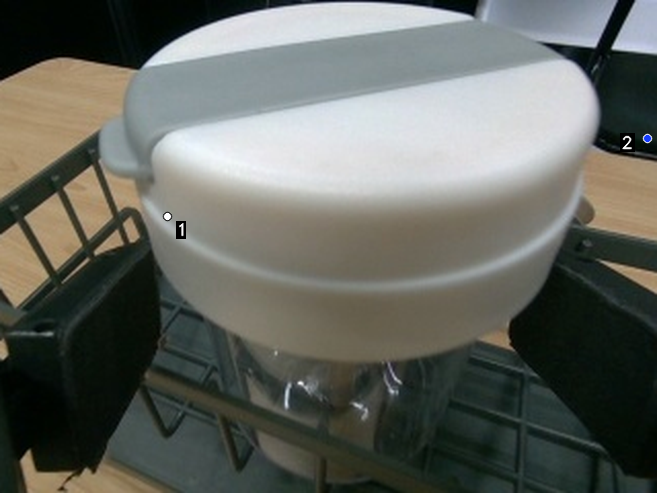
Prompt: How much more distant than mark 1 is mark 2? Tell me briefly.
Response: Behind mark 1, at a greater camera distance, sits mark 2, by 66.6 centimeters.

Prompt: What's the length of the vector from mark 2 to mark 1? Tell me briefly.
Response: Mark 2 and mark 1 are 85.4 centimeters apart.

